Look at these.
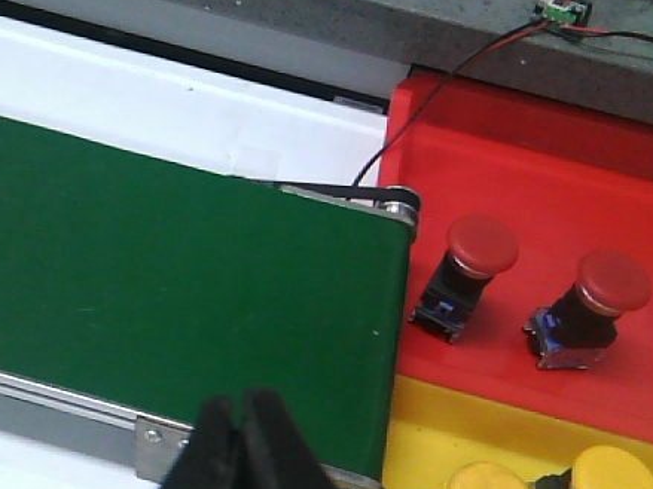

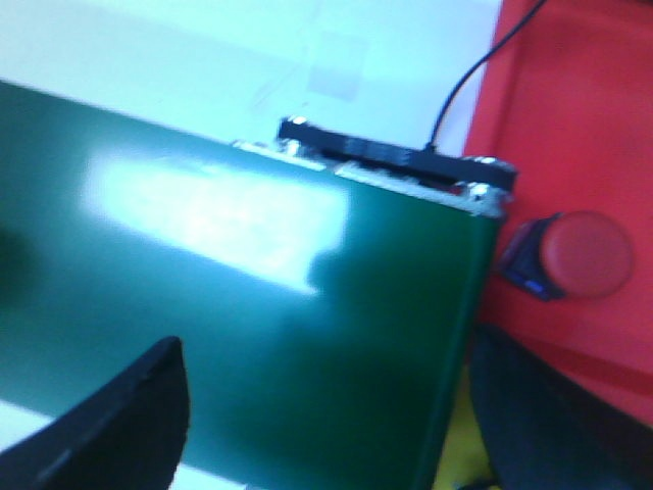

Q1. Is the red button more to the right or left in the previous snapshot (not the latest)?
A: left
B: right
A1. B: right

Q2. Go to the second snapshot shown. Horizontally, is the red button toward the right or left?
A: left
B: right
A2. B: right

